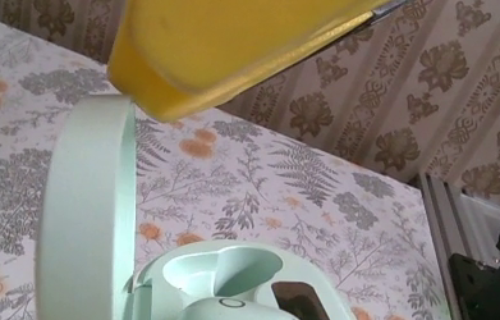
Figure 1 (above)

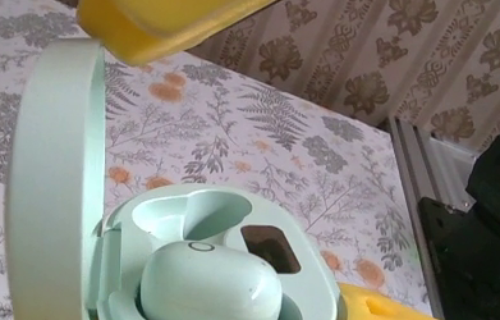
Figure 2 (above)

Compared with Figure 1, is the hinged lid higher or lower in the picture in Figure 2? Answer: higher
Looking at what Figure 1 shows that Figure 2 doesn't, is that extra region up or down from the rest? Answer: up
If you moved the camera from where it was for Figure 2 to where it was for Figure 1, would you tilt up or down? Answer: up
